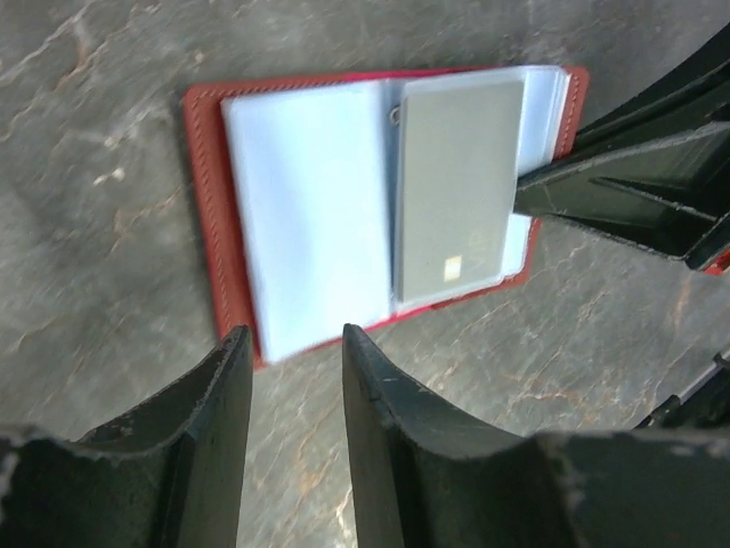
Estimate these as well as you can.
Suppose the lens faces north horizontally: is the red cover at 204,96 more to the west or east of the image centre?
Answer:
west
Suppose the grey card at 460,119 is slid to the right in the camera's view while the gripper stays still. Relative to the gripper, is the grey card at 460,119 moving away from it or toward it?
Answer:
away from it
